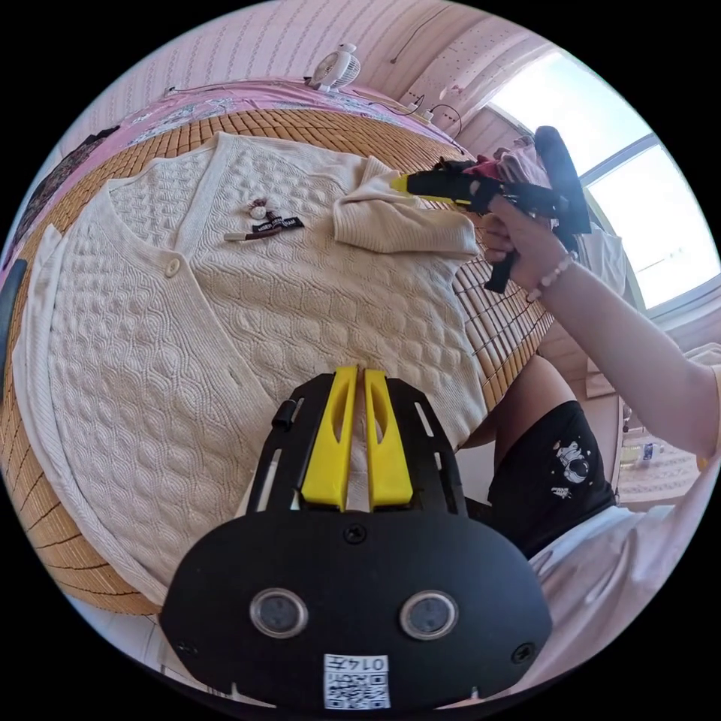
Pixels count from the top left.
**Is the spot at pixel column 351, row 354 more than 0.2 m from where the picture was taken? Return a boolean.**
False

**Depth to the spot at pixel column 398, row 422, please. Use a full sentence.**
The spot at pixel column 398, row 422 appears at a camera distance of 0.09 m.

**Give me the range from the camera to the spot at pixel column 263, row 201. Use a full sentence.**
The camera sees the spot at pixel column 263, row 201 at a depth of 0.17 m.

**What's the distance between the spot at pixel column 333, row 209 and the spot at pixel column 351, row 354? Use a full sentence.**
Going straight from the spot at pixel column 333, row 209 to the spot at pixel column 351, row 354 covers 0.16 m.

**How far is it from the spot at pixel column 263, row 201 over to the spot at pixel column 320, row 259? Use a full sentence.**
A straight line from the spot at pixel column 263, row 201 to the spot at pixel column 320, row 259 would be 0.10 m long.

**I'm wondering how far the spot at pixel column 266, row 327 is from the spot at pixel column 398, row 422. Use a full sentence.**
The distance from the spot at pixel column 398, row 422 to the spot at pixel column 266, row 327 is 0.11 m.

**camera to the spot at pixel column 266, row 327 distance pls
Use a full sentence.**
The camera is separated from the spot at pixel column 266, row 327 by 0.14 m.

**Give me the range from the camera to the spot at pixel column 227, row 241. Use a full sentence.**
From where the picture was taken, the spot at pixel column 227, row 241 is about 0.14 m away.

